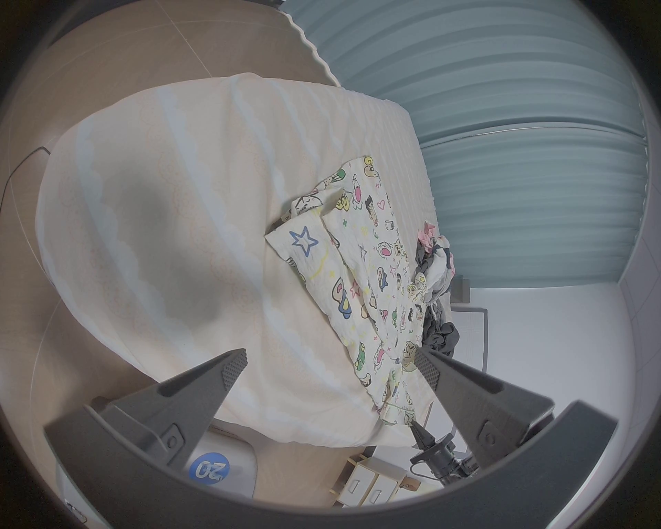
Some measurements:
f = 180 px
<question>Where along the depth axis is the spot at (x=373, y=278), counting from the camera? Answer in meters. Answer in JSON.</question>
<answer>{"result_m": 0.317}</answer>
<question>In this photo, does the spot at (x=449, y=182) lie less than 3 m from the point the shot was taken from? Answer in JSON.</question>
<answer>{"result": true}</answer>
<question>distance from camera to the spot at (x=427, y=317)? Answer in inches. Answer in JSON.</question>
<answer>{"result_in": 28.7}</answer>
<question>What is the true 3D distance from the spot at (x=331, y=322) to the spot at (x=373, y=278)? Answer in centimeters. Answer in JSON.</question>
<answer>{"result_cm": 13.7}</answer>
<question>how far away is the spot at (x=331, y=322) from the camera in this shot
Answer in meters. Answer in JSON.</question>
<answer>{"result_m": 0.214}</answer>
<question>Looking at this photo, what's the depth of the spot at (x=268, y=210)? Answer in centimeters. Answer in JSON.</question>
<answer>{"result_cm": 16.2}</answer>
